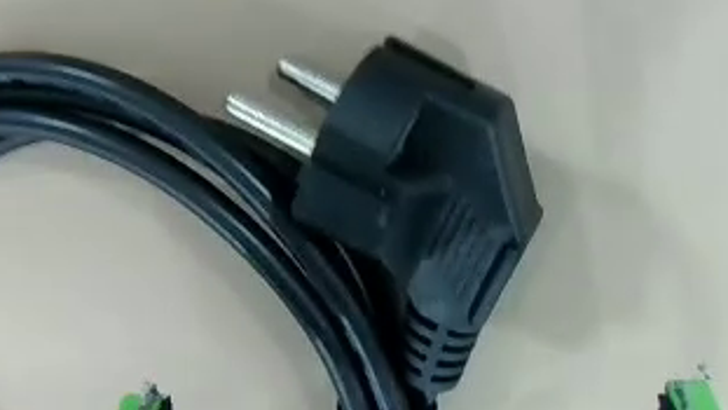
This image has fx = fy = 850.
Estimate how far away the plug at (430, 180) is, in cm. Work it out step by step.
Physical size ≈ 3.4 cm
Opposite edges: (340, 243), (516, 122)
Size in pixels = √((516 - 340)² + (243 - 122)²) = 214 px
Depth = focal length × physical size / size in pixels = 850 × 3.4 / 214 = 13.5 cm
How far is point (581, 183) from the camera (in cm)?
16.3
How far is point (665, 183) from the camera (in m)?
0.162
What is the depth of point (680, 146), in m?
0.159
